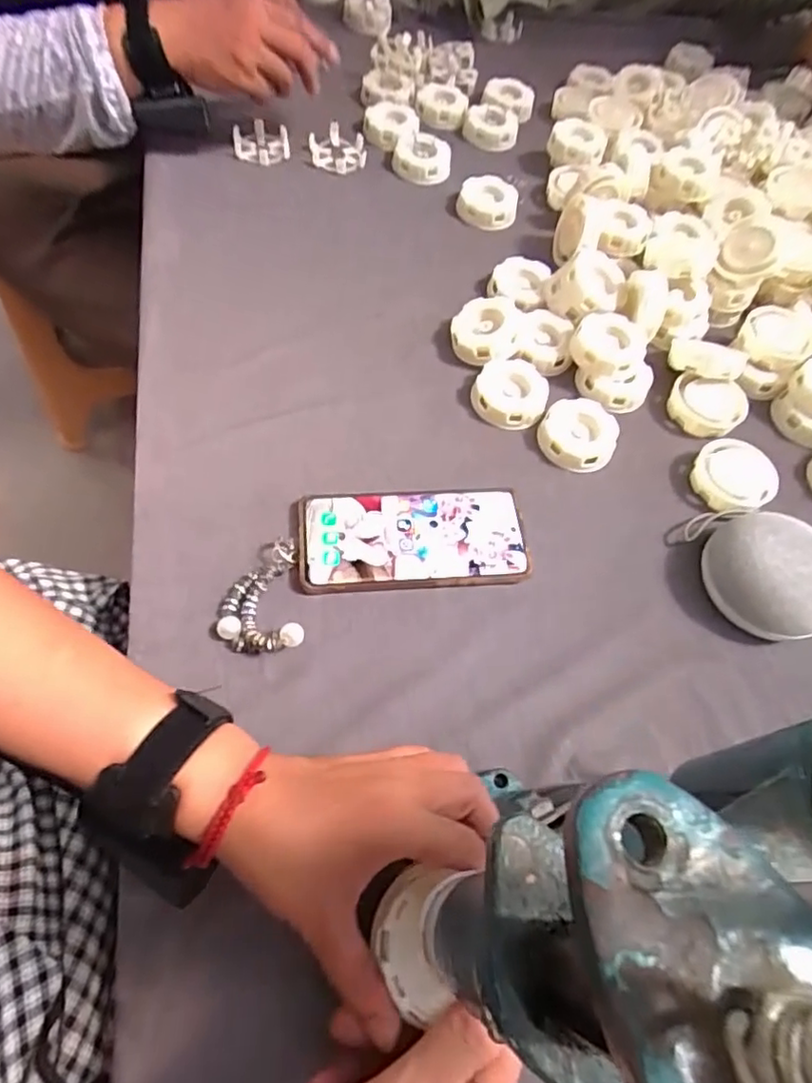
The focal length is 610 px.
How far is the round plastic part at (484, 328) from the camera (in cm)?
53.7
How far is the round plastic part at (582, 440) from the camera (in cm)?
50.8
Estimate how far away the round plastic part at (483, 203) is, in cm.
63.3
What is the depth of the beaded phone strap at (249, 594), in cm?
41.0
